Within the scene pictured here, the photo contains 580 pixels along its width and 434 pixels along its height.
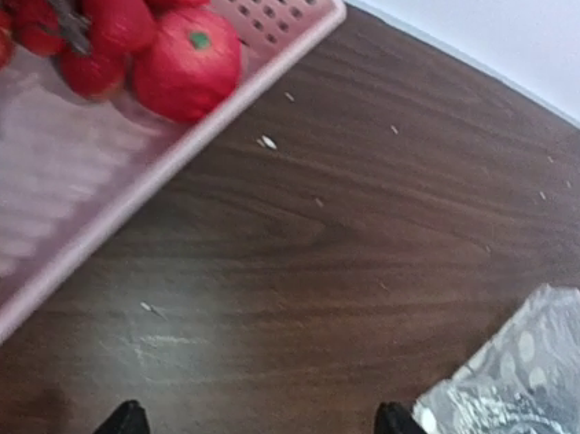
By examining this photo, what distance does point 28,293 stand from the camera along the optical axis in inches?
5.34

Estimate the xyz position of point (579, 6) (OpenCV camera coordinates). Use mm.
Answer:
(376, -260, 471)

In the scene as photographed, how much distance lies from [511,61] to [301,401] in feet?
1.806

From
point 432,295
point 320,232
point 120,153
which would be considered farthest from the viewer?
point 432,295

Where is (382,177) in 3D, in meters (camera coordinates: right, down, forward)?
(0.076, -0.031, 0.371)

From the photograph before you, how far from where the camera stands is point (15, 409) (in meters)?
0.185

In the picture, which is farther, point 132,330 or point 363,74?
point 363,74

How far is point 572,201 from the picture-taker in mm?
600

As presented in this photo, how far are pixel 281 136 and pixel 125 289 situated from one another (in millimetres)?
154

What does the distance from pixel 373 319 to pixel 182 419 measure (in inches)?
6.06

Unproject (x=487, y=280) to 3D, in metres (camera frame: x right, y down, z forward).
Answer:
(0.189, 0.063, 0.415)

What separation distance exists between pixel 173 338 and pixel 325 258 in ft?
0.393

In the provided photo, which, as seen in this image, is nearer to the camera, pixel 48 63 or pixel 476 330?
pixel 48 63

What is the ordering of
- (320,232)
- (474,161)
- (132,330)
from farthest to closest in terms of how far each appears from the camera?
1. (474,161)
2. (320,232)
3. (132,330)

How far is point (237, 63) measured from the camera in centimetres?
24.2

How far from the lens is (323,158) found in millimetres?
341

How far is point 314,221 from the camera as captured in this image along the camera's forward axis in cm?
31.9

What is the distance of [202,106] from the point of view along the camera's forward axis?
0.246m

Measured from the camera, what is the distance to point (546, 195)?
54.8cm

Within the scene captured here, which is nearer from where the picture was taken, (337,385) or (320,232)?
(337,385)

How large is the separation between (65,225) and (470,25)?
509 millimetres

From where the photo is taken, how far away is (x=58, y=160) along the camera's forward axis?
23.0cm

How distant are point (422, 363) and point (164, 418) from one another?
203 mm
